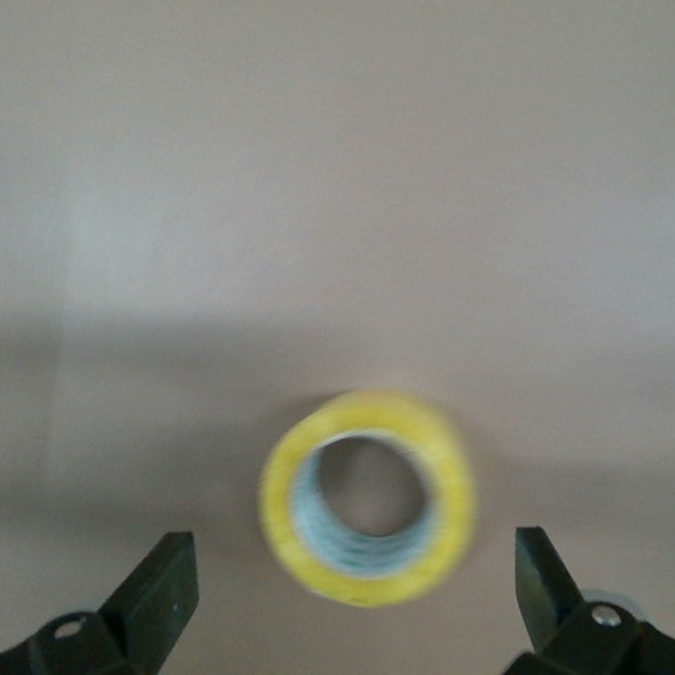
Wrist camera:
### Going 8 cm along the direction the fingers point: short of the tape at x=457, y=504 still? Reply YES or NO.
YES.

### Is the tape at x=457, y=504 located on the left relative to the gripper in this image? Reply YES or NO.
NO.

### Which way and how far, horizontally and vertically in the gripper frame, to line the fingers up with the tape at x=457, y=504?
4.6 cm right / 4.4 cm down.

